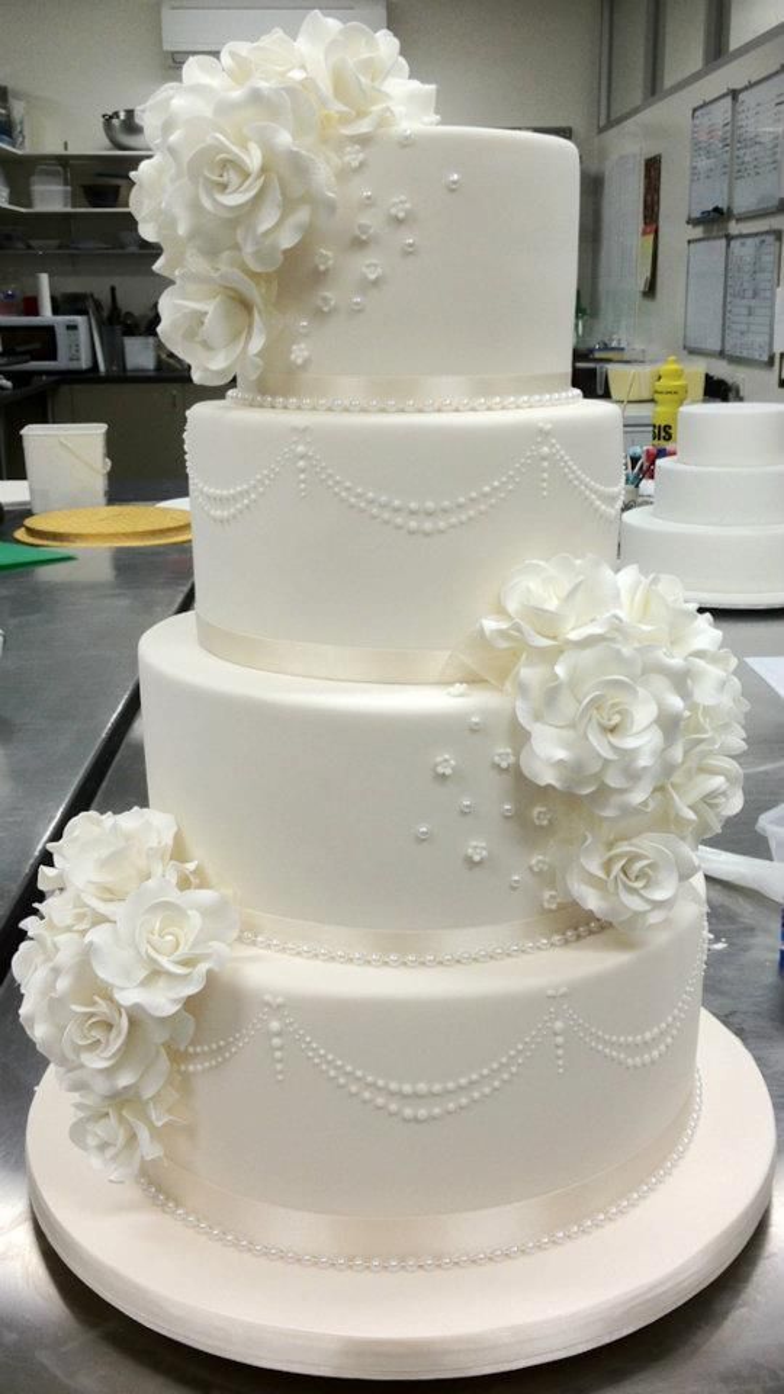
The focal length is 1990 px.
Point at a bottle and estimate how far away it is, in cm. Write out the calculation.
Pixel: (668, 401)
Edge pixels: (662, 445), (672, 356)
Size in the image = √((672 − 662)² + (445 − 356)²) = 90 px
Real size ≈ 19.8 cm
Depth = focal length × real size ÷ size in the image = 1990 × 19.8 ÷ 90 = 437.8 cm
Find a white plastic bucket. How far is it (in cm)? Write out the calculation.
Pixel: (66, 465)
Edge pixels: (64, 507), (68, 423)
Size in the image = √((68 − 64)² + (507 − 423)²) = 84 px
Real size ≈ 16.3 cm
Depth = focal length × real size ÷ size in the image = 1990 × 16.3 ÷ 84 = 386.2 cm
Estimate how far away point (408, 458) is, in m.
1.801
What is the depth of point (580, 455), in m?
1.847
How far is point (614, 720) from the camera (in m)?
1.753
